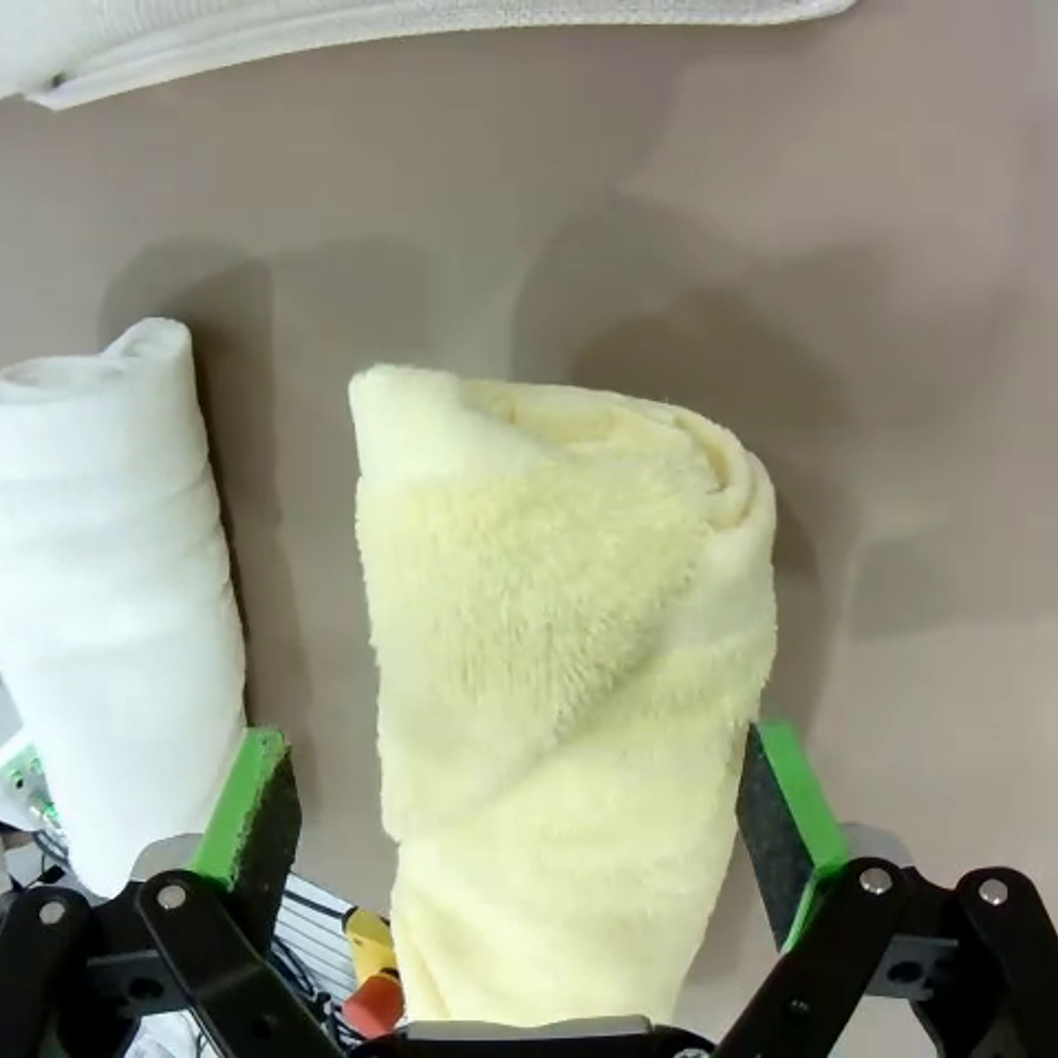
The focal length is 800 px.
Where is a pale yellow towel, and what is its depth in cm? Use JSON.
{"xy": [565, 664], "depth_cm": 12.2}
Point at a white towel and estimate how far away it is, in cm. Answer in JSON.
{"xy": [102, 574], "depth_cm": 20.2}
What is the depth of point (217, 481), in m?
0.248
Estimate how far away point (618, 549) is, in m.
0.119
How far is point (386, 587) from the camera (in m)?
0.130
